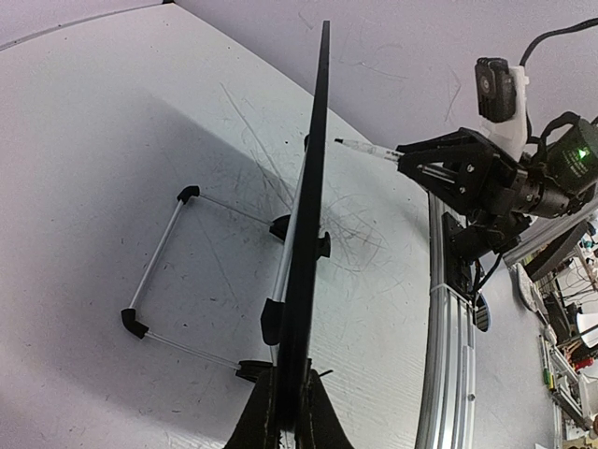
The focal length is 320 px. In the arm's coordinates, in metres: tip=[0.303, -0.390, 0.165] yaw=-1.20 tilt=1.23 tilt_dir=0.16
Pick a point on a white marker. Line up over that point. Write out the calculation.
White marker: at (378, 152)
Where the gripper would land: (181, 412)
Offset right in the image ~ 0.089 m
Offset up in the image ~ 0.191 m
Image right, in the arm's axes = (cos(yaw), sin(yaw)) = (cos(-1.20), sin(-1.20)) = (0.362, -0.932)
Image up, in the arm's axes = (-sin(yaw), cos(yaw)) = (0.932, 0.362)
Move = offset right * image right + offset up * image up = 0.089 * (0.362, -0.932) + 0.191 * (0.932, 0.362) = (0.210, -0.014) m
Goal = tip + move = (0.303, -0.390) + (0.210, -0.014) = (0.513, -0.404) m
Distance to move = sqrt(0.210**2 + (-0.014)**2) = 0.210 m
Lined up before moving (within 0.02 m)? 0.210 >= 0.02, so no
